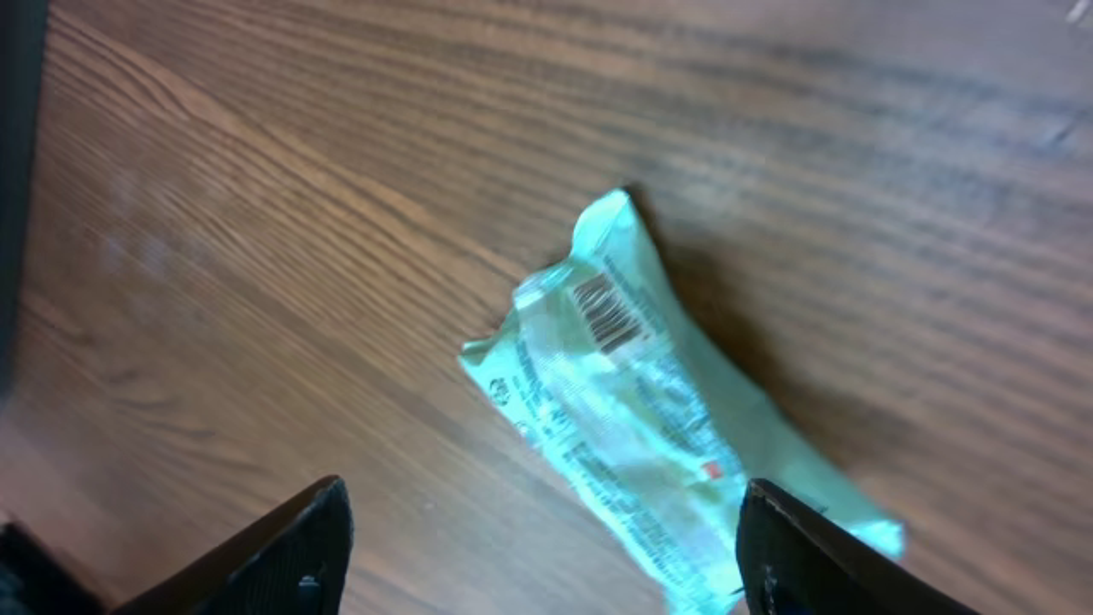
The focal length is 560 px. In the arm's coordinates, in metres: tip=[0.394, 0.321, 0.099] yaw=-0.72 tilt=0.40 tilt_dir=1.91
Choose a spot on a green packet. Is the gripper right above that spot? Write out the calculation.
Green packet: at (646, 419)
Where the gripper would land: (624, 377)
Offset right in the picture ≈ 0.006 m
Offset up in the picture ≈ -0.012 m
Picture right, in the arm's axes = (cos(yaw), sin(yaw)) = (cos(-0.72), sin(-0.72)) = (0.752, -0.659)
Picture up, in the arm's axes = (-sin(yaw), cos(yaw)) = (0.659, 0.752)
Move = offset right · picture right + offset up · picture up = 0.006 · (0.752, -0.659) + (-0.012) · (0.659, 0.752) = (-0.003, -0.013) m
Target = tip + move = (0.394, 0.321) + (-0.003, -0.013) = (0.391, 0.308) m
Distance to move = √((-0.003)² + (-0.013)²) = 0.013 m
Lined up (within 0.02 m)? 0.013 < 0.02, so yes
